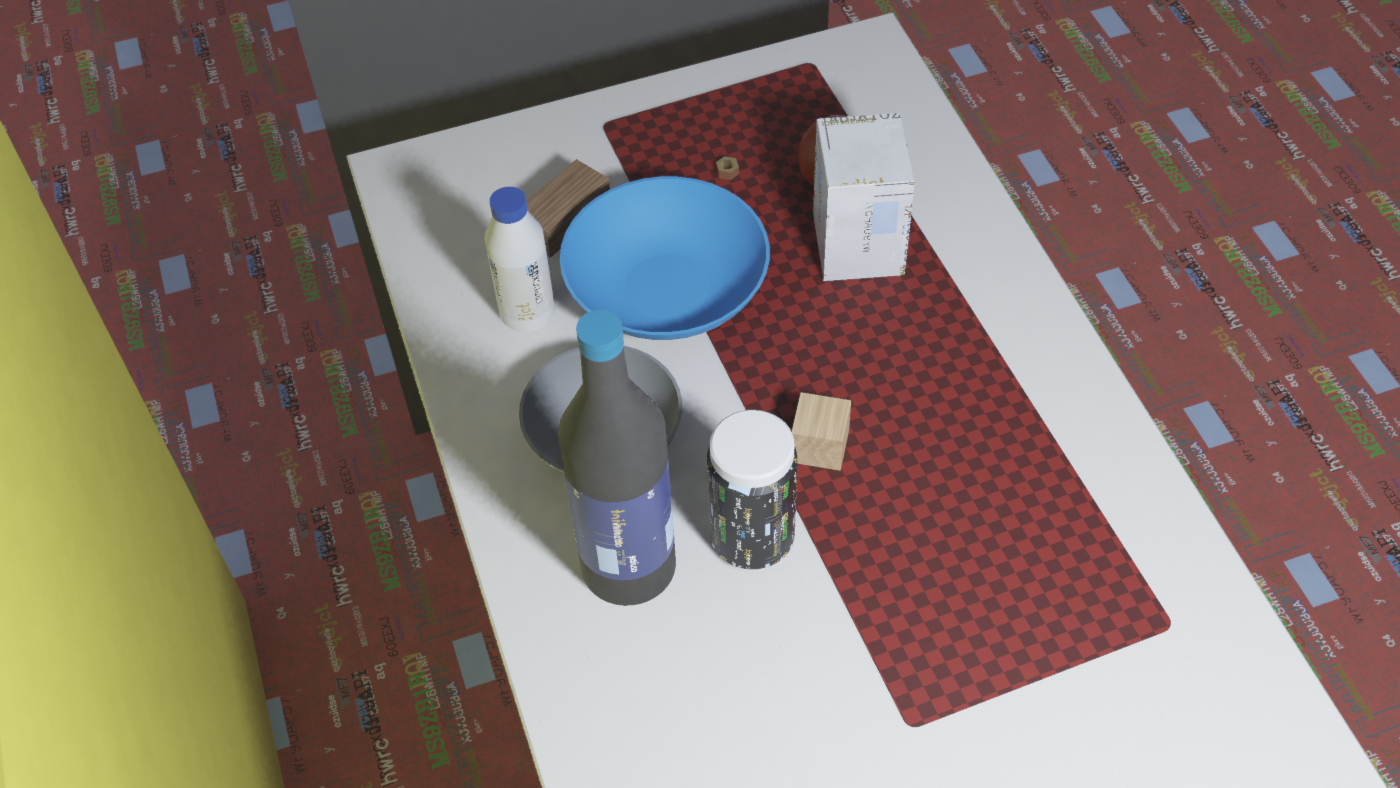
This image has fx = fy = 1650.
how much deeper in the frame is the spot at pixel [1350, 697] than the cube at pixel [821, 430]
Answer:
2.2 feet
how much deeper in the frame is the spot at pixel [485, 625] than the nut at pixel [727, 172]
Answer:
1.8 feet
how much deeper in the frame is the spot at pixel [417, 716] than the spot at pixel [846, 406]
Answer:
2.2 feet
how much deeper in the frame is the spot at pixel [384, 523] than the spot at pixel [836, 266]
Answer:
2.4 feet
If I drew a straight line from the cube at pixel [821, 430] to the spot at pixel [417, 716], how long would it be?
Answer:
3.0 feet
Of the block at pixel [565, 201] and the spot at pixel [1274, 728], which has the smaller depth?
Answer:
the spot at pixel [1274, 728]
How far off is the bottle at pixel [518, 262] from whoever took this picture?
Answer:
4.5 feet
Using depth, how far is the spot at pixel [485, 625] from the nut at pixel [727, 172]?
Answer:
2.6 feet
